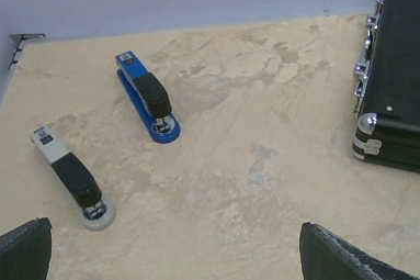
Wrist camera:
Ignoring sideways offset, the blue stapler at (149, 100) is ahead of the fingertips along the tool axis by 0.287 m.
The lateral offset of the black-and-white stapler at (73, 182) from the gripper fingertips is 0.112 m to the left.
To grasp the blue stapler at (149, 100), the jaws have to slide left.
